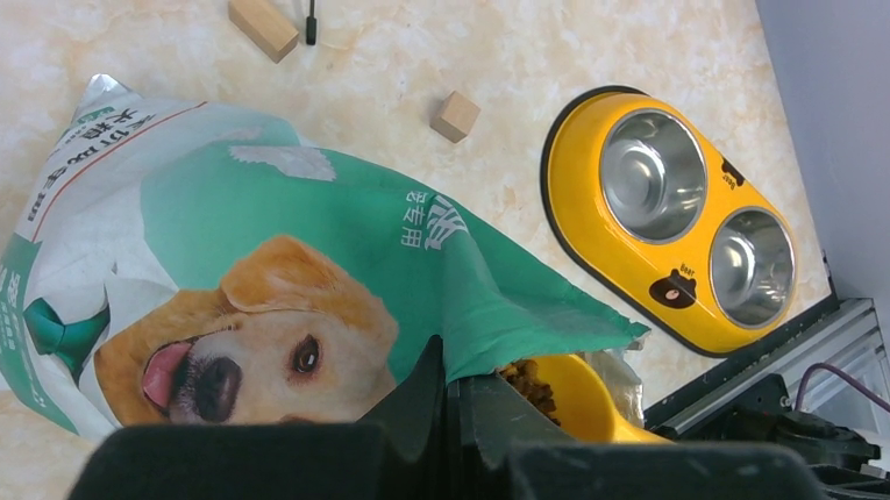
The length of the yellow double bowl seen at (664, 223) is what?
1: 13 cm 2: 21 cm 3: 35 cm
3
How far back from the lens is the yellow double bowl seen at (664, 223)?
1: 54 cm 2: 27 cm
1
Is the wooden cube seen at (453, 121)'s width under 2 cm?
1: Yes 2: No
2
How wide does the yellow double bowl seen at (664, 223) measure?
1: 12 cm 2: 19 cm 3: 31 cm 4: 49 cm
2
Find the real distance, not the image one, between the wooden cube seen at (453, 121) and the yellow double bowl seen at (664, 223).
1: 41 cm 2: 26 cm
2
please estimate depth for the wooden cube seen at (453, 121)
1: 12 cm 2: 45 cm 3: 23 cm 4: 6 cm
2
